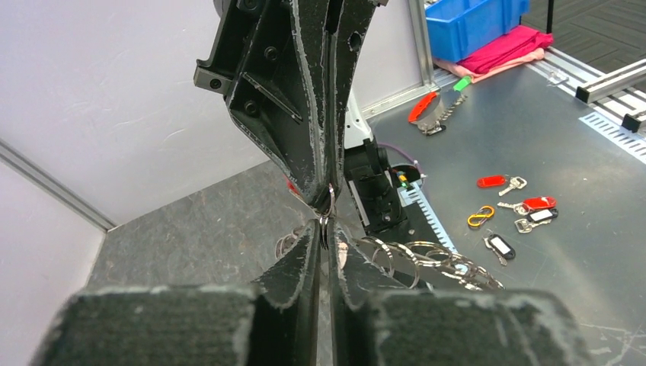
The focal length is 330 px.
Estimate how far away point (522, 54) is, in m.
0.809
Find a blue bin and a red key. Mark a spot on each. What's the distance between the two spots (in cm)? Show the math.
Blue bin: at (467, 23), depth ≈ 78.9 cm
Red key: at (494, 181), depth ≈ 60.5 cm
Gap in the image plane ≈ 38.4 cm
Depth gap = 78.9 - 60.5 = 18.4 cm
Distance = sqrt(gap in the image plane^2 + depth gap^2) = sqrt(38.4^2 + 18.4^2) = 42.6 cm
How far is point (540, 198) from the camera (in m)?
0.549
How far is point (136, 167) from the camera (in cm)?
88.5
